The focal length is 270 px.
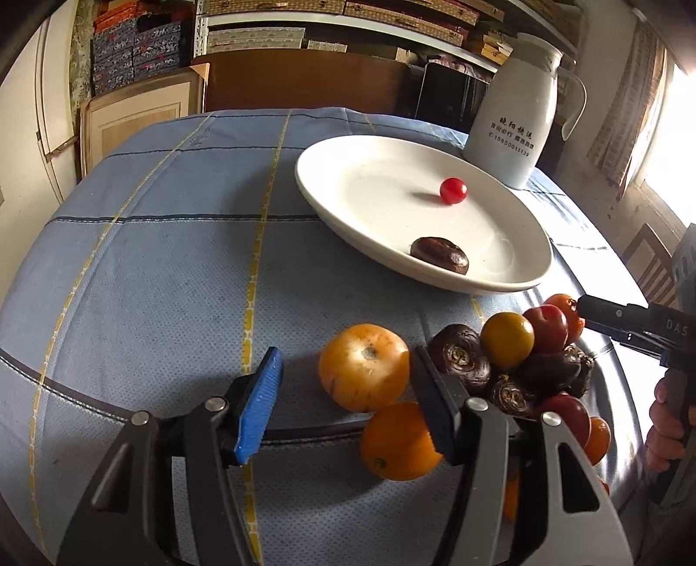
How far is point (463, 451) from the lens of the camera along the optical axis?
5.9cm

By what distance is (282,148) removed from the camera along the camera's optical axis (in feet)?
1.019

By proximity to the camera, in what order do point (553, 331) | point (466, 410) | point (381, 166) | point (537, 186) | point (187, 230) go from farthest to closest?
point (537, 186) → point (381, 166) → point (187, 230) → point (553, 331) → point (466, 410)

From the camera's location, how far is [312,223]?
0.699 ft

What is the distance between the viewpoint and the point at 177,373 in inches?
4.63

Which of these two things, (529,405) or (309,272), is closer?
(529,405)

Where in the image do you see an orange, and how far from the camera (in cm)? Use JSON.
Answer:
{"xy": [398, 442], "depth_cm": 8.9}

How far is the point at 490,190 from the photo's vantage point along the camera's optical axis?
11.11 inches

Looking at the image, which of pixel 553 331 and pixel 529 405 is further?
pixel 553 331

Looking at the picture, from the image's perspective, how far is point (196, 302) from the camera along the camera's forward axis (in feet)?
0.485

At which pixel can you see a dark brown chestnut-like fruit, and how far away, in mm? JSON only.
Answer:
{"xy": [440, 255], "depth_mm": 164}

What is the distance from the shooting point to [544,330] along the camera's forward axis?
0.136 metres

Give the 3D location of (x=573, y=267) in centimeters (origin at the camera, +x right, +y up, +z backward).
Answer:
(30.6, 2.5, -25.7)

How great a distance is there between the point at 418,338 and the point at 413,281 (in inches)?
1.88

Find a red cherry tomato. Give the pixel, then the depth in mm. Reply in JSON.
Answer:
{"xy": [453, 190], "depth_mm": 253}

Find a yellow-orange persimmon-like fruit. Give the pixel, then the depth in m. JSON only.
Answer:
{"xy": [363, 367], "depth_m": 0.106}

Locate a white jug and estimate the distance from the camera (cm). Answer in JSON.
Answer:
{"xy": [518, 122], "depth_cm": 30.2}

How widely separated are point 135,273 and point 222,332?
0.092 meters

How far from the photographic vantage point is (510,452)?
6.0 cm

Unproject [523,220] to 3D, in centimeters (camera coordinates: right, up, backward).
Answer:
(20.0, 7.4, -24.3)

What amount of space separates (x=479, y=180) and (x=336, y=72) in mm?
910

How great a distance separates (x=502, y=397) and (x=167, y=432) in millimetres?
150

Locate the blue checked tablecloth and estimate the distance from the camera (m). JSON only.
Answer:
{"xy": [174, 261], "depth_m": 0.165}
